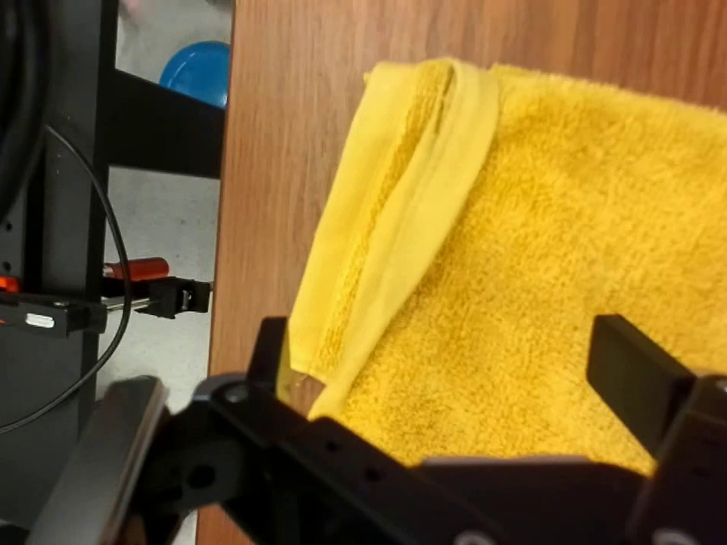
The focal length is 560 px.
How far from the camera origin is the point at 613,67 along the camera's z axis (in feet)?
0.67

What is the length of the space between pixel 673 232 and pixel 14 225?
34.1 centimetres

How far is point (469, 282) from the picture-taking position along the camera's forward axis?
221 mm

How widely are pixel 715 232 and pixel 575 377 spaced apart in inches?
2.79

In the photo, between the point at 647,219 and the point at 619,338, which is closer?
the point at 619,338

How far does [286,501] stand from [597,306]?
0.520 feet

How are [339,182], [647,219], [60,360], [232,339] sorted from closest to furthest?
[647,219], [339,182], [232,339], [60,360]

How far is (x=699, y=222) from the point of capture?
199 millimetres

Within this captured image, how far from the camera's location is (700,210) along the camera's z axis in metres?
0.20

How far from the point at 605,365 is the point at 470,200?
87 mm

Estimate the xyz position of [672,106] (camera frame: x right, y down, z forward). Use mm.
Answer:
(109, -59, 199)

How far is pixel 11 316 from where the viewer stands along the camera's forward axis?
302mm

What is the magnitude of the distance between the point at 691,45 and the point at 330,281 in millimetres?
157

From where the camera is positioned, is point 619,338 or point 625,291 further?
point 625,291

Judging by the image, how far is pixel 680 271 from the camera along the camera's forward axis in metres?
0.20

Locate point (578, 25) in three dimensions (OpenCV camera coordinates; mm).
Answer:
(79, -91, 207)

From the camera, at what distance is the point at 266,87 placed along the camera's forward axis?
243 millimetres

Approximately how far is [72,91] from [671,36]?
30.5 centimetres

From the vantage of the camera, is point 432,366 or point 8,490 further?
point 8,490

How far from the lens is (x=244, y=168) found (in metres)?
0.25

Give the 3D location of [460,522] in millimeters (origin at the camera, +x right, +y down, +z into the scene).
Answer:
(12, 32, 71)

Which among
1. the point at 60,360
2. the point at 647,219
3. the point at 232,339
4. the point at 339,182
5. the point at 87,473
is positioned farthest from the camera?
the point at 60,360

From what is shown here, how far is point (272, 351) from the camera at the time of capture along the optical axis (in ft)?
0.43
